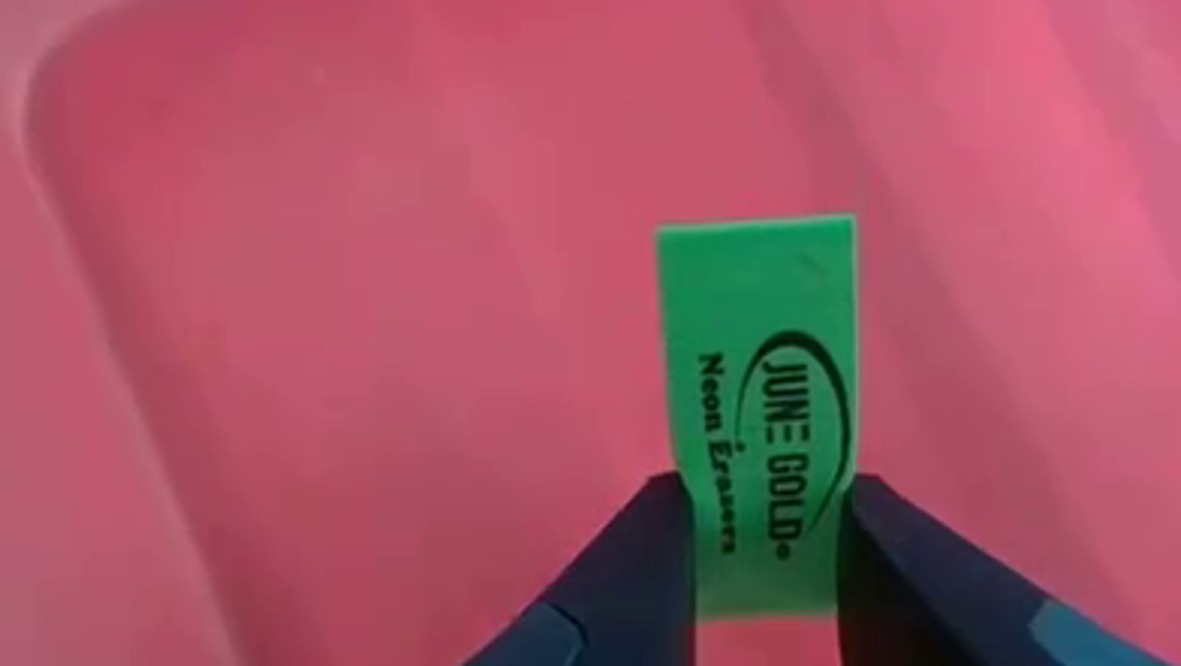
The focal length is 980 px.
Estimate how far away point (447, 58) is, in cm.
14.2
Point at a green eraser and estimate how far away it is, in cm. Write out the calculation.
Position in the image: (760, 275)
Edges: (672, 421), (853, 412)
Size in the image = √((853 - 672)² + (421 - 412)²) = 181 px
Actual size ≈ 1.8 cm
Distance = focal length × actual size / size in the image = 980 × 1.8 / 181 = 9.7 cm
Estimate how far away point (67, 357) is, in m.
0.14
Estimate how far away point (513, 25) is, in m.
0.14
